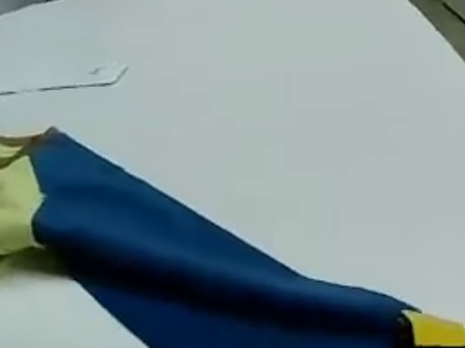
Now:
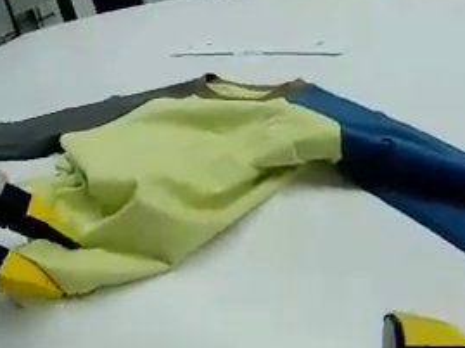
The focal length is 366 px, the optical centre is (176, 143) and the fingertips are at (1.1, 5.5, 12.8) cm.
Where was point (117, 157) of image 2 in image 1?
out of view
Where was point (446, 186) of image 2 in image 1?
[150, 276]
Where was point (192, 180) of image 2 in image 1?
out of view
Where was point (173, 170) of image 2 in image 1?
out of view
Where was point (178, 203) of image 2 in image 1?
out of view
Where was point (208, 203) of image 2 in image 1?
out of view
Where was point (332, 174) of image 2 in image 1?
[45, 259]
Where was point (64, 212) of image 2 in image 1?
out of view
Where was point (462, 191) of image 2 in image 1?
[169, 281]
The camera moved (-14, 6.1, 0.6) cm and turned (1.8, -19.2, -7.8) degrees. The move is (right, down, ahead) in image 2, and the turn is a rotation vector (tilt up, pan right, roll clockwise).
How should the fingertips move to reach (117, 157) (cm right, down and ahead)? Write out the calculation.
In image 1: out of view, so can't triangulate
Depth ≈ 29.3 cm
Right of the camera = (x - centre x) × depth / focal length = (117 - 176) × 29.3 / 366 = -4.7 cm
Down from the camera = (y - centre y) × depth / focal length = (157 - 143) × 29.3 / 366 = 1.1 cm
From the fingertips = (right, down, depth) - fingertips = (-4.7, 1.1, 29.3) - (1.1, 5.5, 12.8) = (-5.8, -4.4, 16.5) cm
Between the fingers? no
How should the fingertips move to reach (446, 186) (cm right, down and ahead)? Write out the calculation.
In image 1: (150, 276)
Lens distortion: too large to triangulate
Depth ≈ 19.5 cm
Right of the camera ≈ 18.1 cm
Down from the camera ≈ 2.8 cm
From the fingertips = (right, down, depth) - fingertips = (18.1, 2.8, 19.5) - (1.1, 5.5, 12.8) = (17.0, -2.7, 6.7) cm
Between the fingers? no
